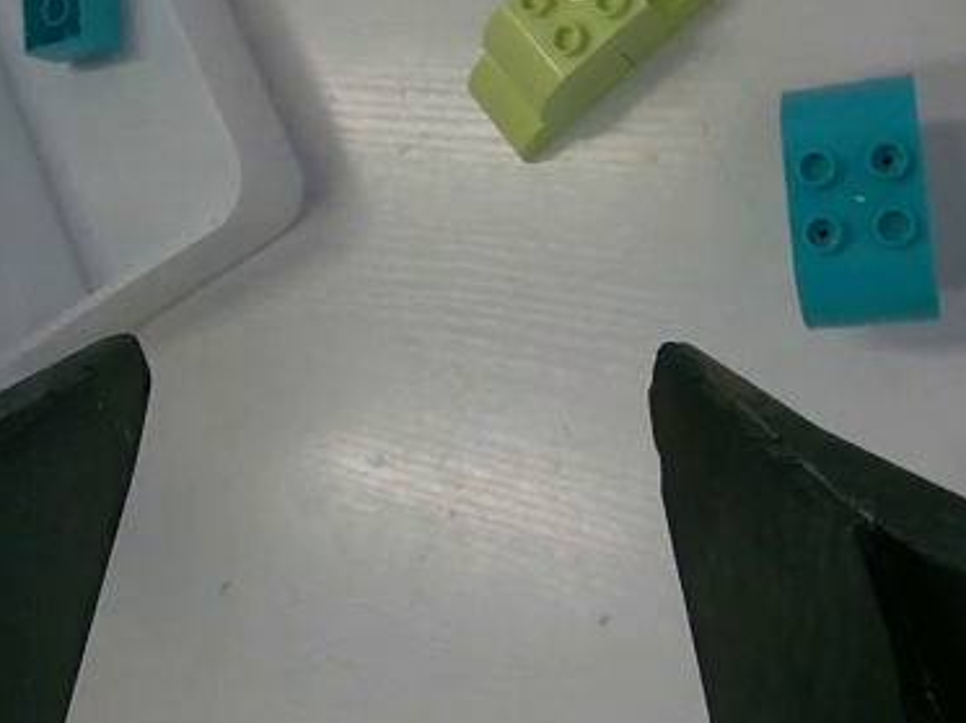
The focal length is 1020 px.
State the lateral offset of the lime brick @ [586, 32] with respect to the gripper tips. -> Right 49 millimeters
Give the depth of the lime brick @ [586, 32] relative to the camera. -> 292 millimeters
